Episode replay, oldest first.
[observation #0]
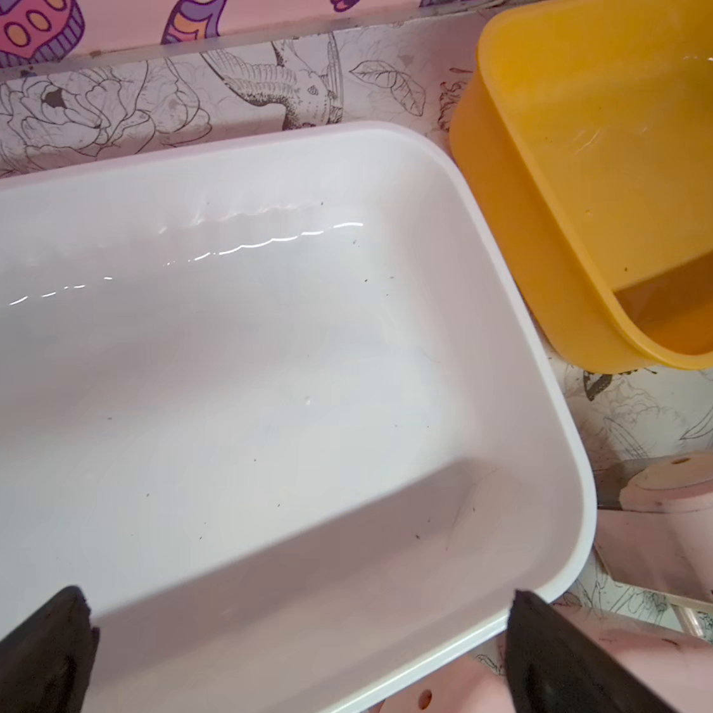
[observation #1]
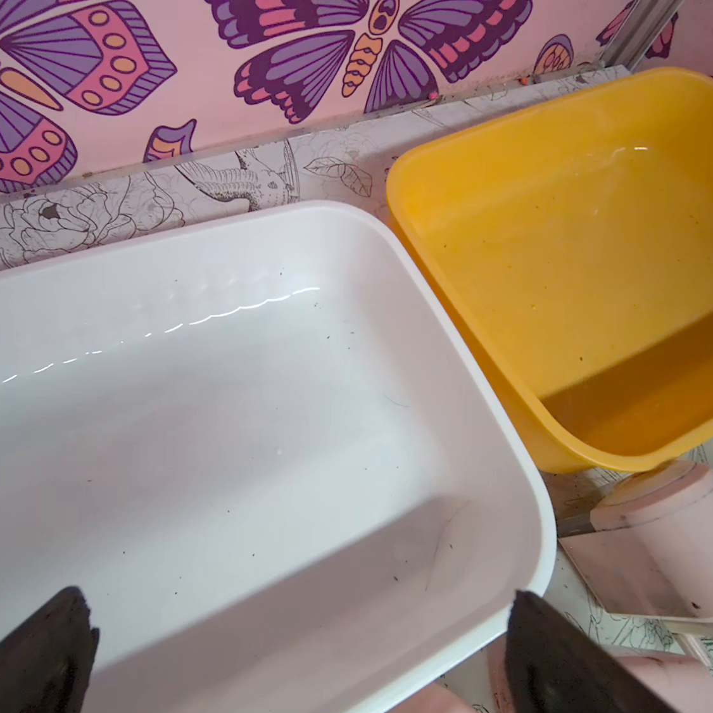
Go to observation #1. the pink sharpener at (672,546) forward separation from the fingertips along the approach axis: 82 mm.
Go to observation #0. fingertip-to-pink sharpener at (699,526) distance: 227 mm.
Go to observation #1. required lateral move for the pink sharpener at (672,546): Right.
